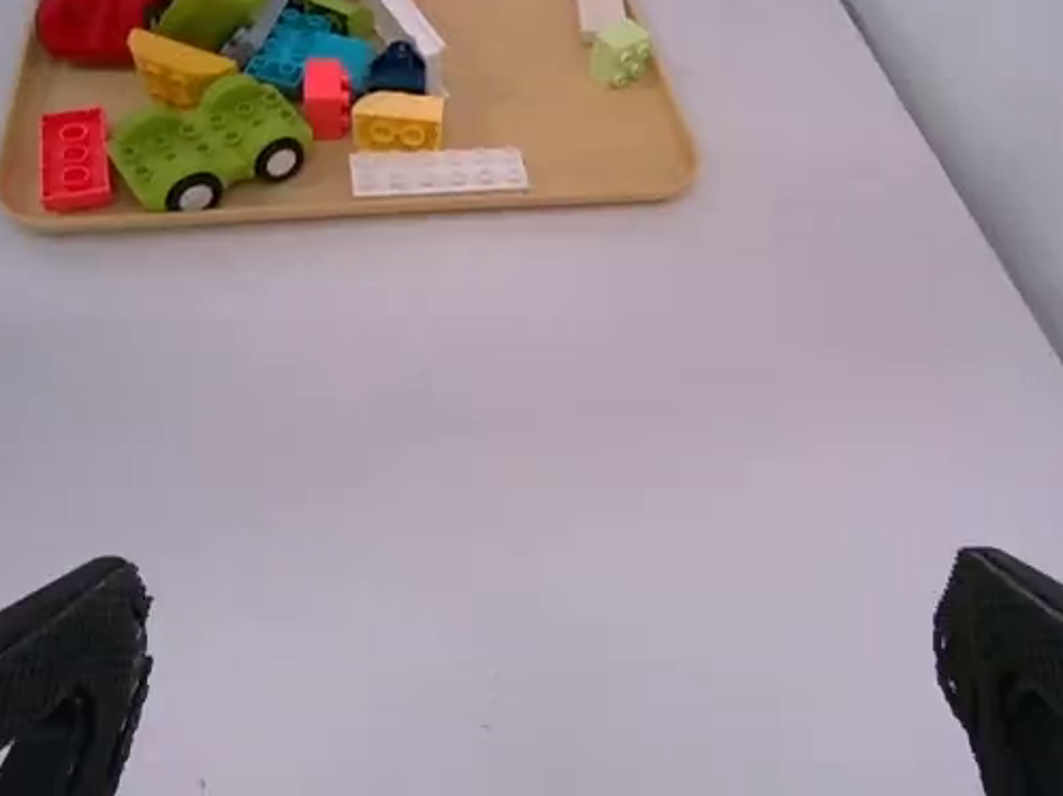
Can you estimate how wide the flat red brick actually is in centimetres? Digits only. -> 3.3
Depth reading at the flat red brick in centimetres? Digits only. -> 43.2
